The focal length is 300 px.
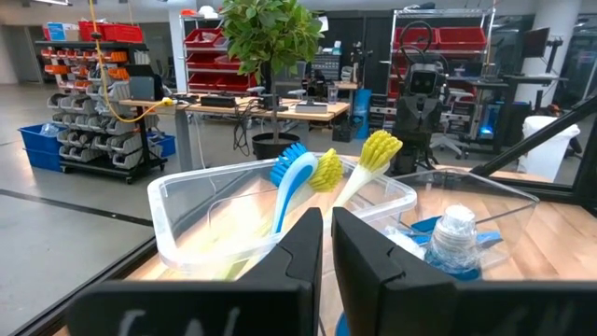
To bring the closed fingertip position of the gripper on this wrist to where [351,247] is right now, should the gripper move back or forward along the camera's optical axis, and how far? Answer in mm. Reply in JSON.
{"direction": "back", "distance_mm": 31}

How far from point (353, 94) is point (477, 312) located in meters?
4.525

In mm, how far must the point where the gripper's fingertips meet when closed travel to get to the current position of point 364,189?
283

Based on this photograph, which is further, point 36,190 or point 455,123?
point 455,123

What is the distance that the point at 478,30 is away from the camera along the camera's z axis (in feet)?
12.662

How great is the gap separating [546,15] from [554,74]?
78.2cm

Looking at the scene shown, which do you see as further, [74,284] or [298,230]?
[74,284]

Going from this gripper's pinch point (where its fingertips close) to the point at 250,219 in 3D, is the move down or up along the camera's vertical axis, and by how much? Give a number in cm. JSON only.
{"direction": "down", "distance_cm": 4.6}

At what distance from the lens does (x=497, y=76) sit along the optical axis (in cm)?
362.1

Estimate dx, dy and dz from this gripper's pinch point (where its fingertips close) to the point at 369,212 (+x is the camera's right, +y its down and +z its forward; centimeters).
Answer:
(5.3, 1.9, 16.7)

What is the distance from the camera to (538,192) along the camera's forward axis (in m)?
0.662

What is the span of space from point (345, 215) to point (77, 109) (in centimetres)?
341.3

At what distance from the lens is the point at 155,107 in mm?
2408

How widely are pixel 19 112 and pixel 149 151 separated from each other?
3.275 metres

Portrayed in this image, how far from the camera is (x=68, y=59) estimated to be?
8.797 feet

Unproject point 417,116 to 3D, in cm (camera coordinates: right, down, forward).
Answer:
(19.2, -9.0, 49.7)

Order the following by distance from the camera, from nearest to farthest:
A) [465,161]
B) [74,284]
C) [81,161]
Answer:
[74,284], [81,161], [465,161]

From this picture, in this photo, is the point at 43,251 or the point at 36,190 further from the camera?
the point at 36,190

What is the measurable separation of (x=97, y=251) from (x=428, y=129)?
6.795 ft

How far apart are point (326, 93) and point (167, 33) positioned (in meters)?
4.205

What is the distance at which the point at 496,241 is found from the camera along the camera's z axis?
41.4 cm

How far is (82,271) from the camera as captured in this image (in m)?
1.681

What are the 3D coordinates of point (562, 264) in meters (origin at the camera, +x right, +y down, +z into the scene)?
(0.392, 0.140, 0.447)

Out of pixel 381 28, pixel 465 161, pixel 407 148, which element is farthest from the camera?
pixel 381 28

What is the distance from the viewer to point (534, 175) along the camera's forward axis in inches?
30.61

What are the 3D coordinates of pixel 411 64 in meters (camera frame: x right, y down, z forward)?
(0.212, -0.203, 0.576)

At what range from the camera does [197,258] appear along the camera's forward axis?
21.1 cm
